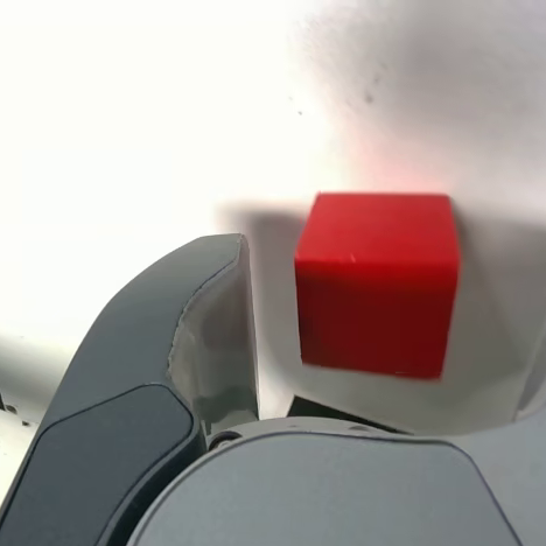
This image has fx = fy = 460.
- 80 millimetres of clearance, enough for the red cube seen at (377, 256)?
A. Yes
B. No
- A
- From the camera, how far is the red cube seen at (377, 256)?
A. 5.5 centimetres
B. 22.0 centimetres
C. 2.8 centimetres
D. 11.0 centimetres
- D
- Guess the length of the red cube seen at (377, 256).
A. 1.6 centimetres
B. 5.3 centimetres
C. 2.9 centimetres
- B
